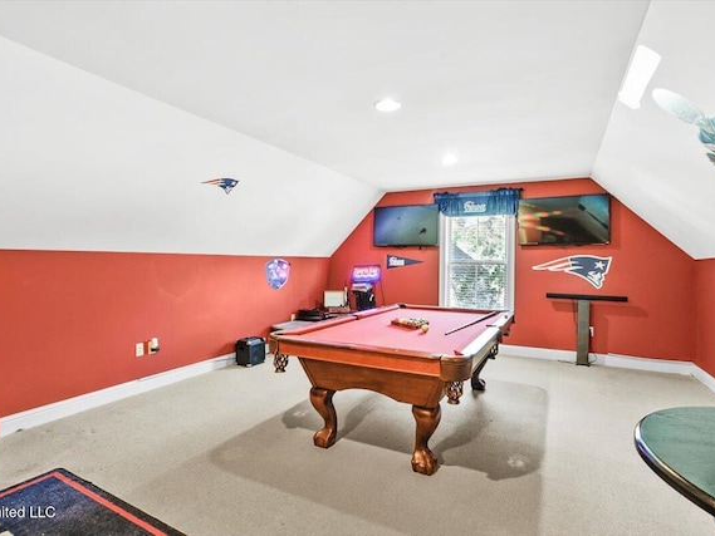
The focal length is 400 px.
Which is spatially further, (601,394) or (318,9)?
(601,394)

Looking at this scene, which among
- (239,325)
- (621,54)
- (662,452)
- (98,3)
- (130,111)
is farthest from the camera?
(239,325)

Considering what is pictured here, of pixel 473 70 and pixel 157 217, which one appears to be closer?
pixel 473 70

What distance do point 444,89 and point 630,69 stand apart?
40.0 inches

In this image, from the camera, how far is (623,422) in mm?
3252

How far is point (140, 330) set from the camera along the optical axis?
152 inches

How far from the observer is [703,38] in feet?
5.27

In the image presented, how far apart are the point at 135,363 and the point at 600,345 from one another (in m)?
5.29

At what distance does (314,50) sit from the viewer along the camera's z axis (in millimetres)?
2137

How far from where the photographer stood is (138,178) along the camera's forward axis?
3155 millimetres

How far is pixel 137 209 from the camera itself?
11.2 feet

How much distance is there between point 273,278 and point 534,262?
3.54 meters

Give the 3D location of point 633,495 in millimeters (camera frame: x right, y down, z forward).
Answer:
(1520, 1253, 2267)

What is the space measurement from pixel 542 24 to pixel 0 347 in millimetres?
3983

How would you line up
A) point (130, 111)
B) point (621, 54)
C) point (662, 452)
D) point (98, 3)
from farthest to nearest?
1. point (130, 111)
2. point (621, 54)
3. point (98, 3)
4. point (662, 452)

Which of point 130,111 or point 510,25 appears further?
point 130,111

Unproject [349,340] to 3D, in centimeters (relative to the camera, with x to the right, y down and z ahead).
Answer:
(-5, 48, 266)

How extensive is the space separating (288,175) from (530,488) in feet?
11.6

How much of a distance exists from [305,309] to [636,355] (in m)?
4.33

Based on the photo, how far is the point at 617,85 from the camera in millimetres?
2555

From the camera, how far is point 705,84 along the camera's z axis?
71.0 inches

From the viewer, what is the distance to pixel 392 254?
6306 mm

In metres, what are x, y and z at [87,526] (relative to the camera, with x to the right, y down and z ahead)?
(-1.28, 1.23, 1.88)
